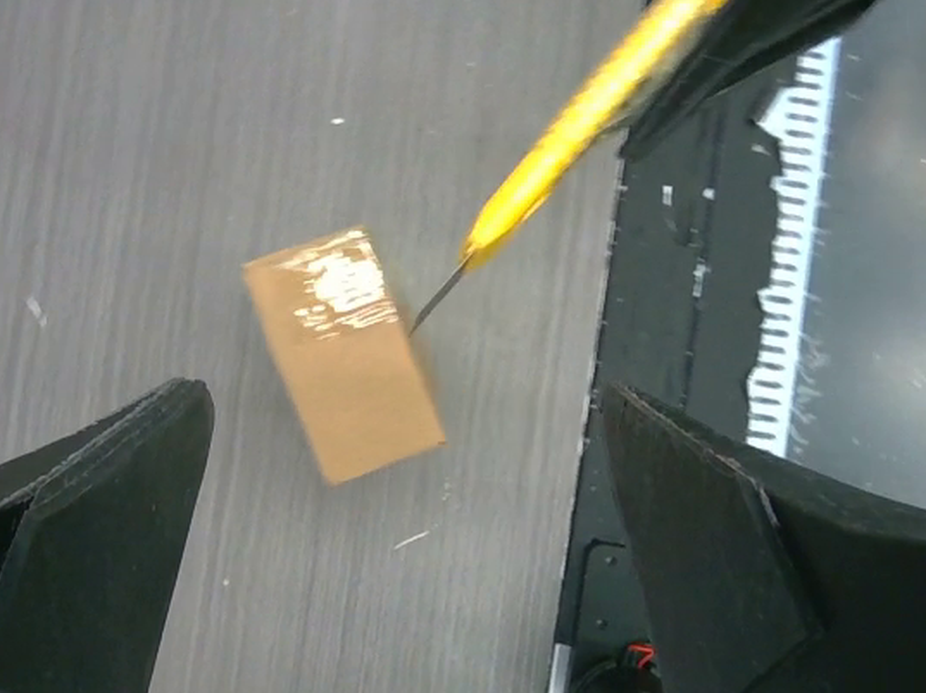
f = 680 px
Q1. Verify: width of the box > 10 cm?
A1. No.

